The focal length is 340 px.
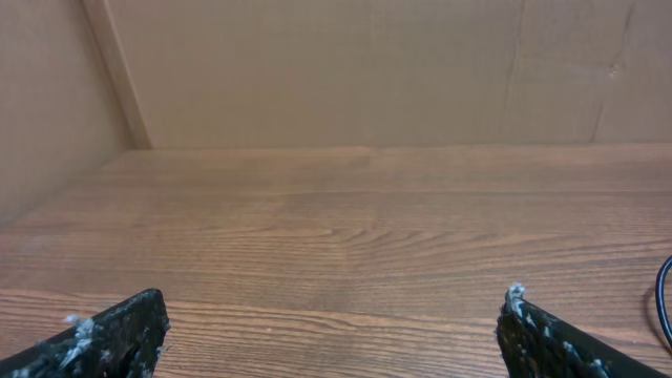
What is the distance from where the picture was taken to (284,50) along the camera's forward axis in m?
0.57

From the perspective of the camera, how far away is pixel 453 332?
276mm

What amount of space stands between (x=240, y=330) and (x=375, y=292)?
0.12m

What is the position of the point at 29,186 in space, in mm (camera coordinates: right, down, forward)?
(-468, -5, 515)

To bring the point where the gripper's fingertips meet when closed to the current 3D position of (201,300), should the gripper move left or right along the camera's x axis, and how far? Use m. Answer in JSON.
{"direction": "left", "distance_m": 0.131}

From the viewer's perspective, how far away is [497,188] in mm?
458

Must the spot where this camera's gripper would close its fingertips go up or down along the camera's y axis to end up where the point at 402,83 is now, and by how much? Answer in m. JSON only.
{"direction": "up", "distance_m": 0.209}

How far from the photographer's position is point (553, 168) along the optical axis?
0.49 metres

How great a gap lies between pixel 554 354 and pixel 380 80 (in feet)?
1.77

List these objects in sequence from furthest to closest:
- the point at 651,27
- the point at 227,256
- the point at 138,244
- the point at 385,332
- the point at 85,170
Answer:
the point at 85,170
the point at 651,27
the point at 138,244
the point at 227,256
the point at 385,332

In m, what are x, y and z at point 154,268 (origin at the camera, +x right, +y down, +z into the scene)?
(-0.202, 0.087, 0.376)

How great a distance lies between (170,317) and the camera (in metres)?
0.32

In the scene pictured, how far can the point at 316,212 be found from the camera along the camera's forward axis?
17.59 inches

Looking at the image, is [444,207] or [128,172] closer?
[444,207]

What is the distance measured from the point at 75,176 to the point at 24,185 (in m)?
0.08

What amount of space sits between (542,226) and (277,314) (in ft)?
0.99

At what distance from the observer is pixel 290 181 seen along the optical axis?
1.729 ft

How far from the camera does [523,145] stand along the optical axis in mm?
569

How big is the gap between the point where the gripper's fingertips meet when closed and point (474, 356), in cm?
21.3

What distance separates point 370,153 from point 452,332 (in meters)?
0.36

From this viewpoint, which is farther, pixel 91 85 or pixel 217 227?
pixel 91 85

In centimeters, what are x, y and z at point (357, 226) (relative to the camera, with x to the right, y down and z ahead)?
(2.4, 4.4, 41.1)

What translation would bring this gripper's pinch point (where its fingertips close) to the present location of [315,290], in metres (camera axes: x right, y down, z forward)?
(-0.020, 0.063, 0.234)

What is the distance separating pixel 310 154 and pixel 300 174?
0.246 ft

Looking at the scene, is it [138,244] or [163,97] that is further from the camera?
[163,97]

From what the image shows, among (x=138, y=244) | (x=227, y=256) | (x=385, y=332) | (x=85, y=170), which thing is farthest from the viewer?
(x=85, y=170)

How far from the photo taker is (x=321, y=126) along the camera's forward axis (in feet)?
2.04
